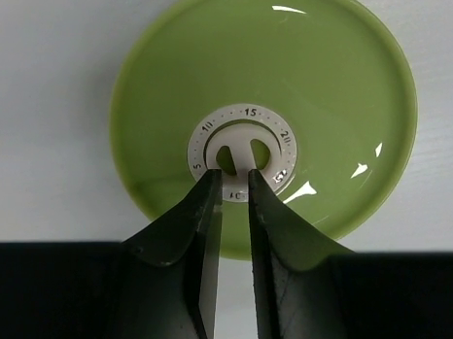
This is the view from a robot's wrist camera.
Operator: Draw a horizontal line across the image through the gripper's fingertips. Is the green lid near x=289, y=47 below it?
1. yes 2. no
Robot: 2
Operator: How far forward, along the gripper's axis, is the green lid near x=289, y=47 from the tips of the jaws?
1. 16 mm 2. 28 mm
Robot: 2
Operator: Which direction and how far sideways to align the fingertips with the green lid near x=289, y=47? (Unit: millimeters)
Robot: 20 mm right
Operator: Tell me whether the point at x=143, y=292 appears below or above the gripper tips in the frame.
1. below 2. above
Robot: 1
